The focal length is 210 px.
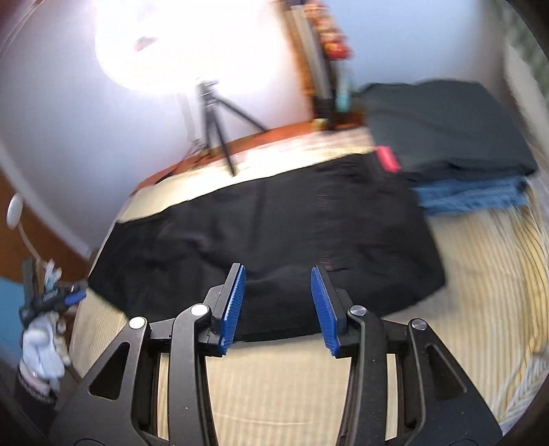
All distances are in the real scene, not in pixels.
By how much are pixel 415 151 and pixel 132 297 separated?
479 mm

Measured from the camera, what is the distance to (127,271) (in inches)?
13.45

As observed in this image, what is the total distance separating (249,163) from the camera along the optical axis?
0.41 m

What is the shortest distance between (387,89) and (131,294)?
601 mm

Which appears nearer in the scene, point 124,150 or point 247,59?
point 247,59

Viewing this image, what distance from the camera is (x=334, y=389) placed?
145 mm

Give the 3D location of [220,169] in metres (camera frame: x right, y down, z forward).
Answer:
(-0.118, -0.106, 0.443)

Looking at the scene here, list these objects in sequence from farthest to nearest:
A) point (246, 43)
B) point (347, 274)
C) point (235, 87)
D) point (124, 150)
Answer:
point (124, 150)
point (235, 87)
point (246, 43)
point (347, 274)

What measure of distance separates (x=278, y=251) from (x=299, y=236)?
3.2 centimetres

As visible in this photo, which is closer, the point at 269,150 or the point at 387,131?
the point at 387,131

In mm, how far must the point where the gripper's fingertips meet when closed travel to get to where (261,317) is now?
109

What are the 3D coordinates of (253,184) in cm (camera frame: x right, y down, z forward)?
(-3.6, -5.9, 35.9)

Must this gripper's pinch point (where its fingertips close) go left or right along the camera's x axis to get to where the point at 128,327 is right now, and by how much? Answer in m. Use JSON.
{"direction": "left", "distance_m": 0.056}

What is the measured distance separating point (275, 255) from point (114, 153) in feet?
2.17

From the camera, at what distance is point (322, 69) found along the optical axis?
30.7cm

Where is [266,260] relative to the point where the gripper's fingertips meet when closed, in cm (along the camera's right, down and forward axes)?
(-1.2, 1.5, 12.7)

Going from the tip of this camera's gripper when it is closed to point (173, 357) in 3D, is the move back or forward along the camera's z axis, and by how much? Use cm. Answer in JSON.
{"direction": "back", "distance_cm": 8.0}

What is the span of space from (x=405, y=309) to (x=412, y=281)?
0.094 ft

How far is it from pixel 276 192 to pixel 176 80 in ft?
0.98

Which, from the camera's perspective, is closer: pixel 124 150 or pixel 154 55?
pixel 154 55

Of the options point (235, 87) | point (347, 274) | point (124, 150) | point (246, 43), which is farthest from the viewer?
point (124, 150)

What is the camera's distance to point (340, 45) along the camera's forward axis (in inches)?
10.56

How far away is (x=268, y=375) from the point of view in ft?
0.57

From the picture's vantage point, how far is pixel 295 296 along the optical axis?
215 millimetres

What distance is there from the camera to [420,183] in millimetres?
195

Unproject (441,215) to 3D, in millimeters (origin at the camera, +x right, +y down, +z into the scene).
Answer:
(204, -4, 202)

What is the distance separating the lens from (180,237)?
1.129 feet
